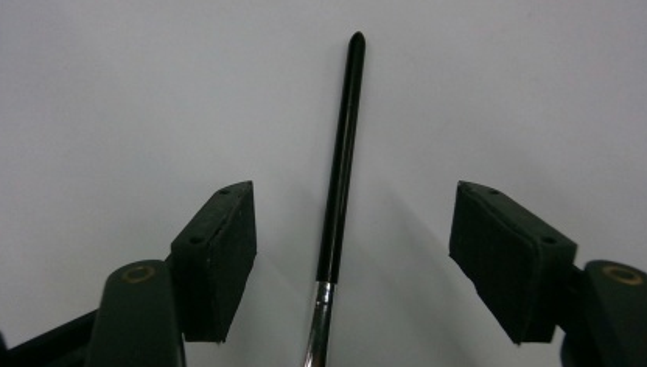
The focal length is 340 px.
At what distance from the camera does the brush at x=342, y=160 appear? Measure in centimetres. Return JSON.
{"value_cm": 12.5}
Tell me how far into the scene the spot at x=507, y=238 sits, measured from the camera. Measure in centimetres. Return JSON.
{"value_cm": 7.2}
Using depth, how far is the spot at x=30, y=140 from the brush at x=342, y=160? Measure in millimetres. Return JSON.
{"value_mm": 113}
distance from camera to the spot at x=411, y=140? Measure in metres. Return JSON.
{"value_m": 0.134}
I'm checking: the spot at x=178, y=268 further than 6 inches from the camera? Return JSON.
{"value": false}
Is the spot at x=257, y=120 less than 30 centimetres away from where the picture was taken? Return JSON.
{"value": true}
